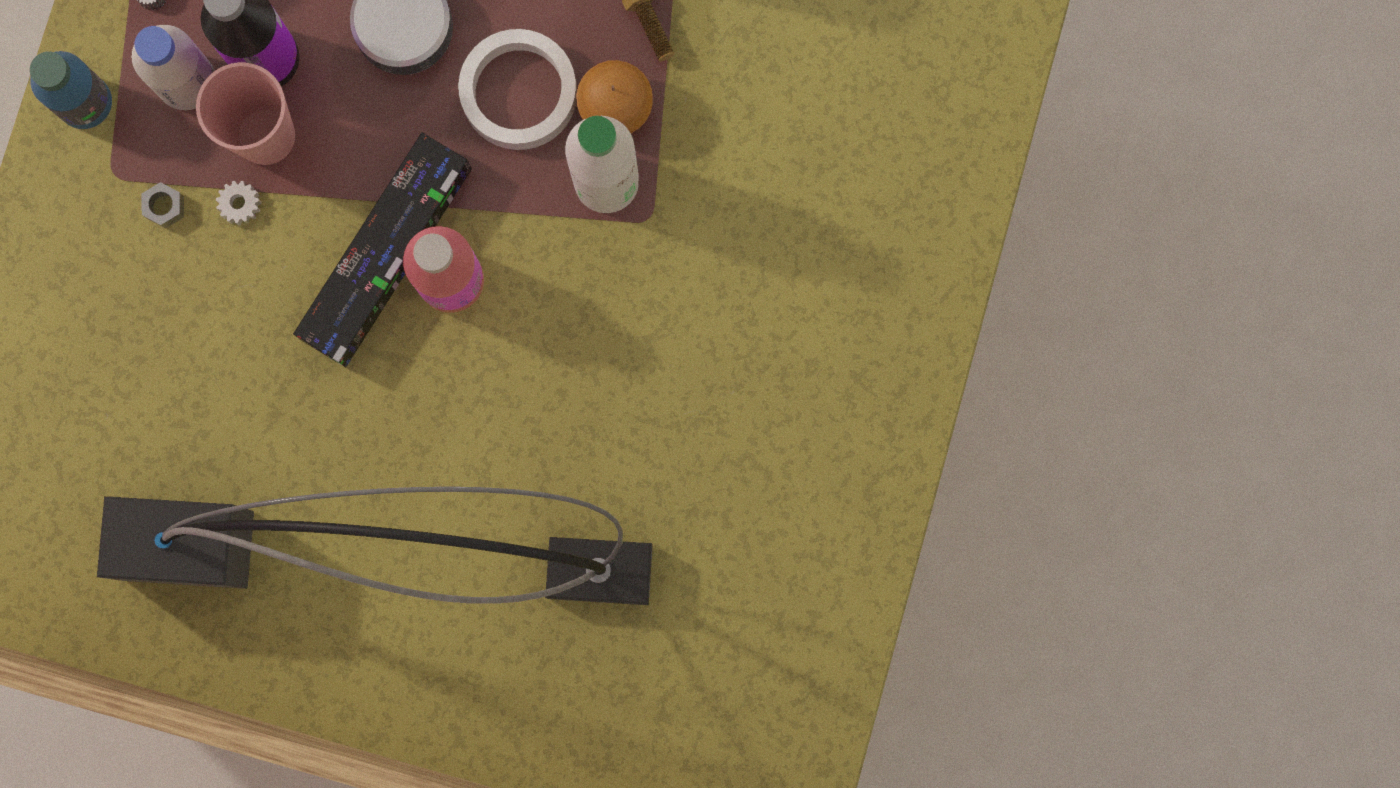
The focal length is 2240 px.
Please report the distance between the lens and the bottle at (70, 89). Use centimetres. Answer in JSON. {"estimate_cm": 184}
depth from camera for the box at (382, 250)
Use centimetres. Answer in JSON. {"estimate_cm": 188}
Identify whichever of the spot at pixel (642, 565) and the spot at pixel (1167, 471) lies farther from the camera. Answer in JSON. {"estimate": "spot at pixel (1167, 471)"}
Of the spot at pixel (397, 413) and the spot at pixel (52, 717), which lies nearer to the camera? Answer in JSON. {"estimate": "spot at pixel (397, 413)"}
